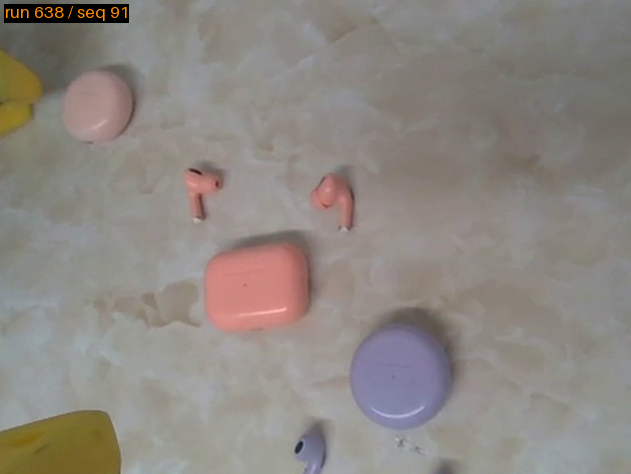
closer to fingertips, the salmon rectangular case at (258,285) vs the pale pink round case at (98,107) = salmon rectangular case
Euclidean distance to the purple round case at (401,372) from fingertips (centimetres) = 17.0
